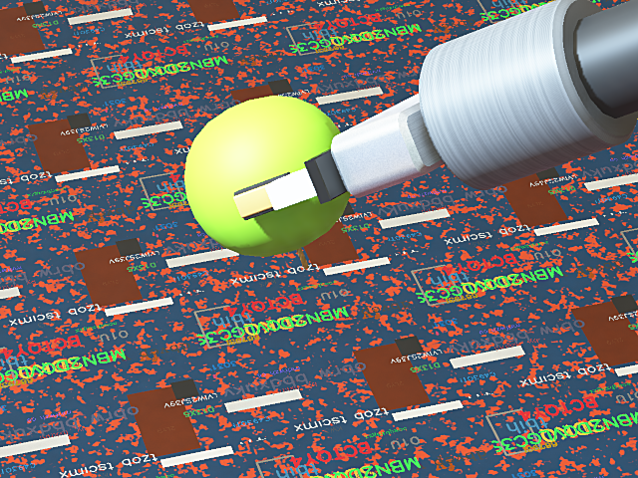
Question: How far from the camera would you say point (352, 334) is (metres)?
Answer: 2.75 meters

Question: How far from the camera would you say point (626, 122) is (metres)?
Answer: 1.17 meters

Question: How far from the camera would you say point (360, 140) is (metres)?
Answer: 1.18 meters

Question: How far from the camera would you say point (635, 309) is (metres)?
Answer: 2.78 meters

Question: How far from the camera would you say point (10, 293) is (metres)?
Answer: 2.80 meters

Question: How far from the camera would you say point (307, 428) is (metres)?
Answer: 2.64 meters

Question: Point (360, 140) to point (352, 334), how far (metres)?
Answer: 1.58 meters

